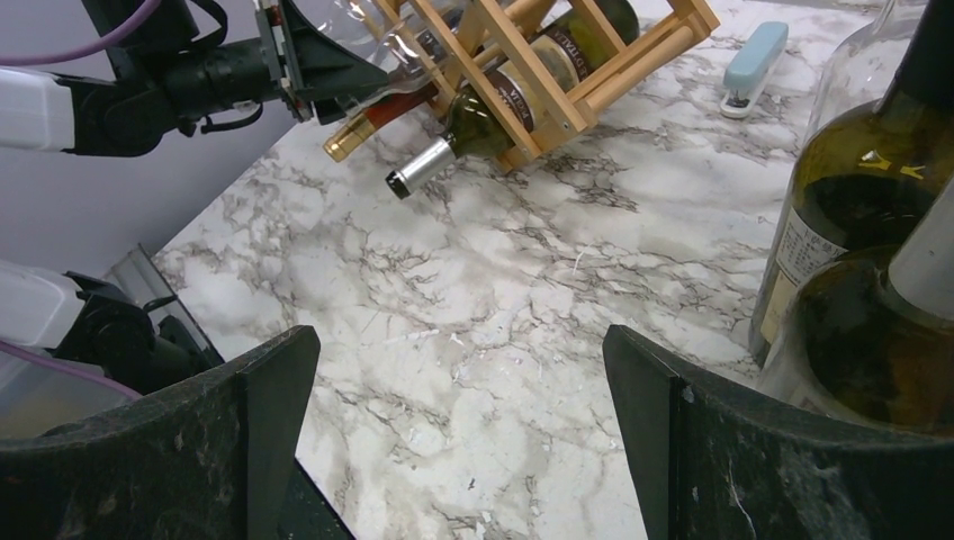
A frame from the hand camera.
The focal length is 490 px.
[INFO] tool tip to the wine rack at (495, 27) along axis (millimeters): 246
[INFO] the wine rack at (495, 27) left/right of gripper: right
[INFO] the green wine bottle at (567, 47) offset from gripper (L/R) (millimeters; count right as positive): +89
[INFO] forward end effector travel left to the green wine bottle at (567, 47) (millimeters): 376
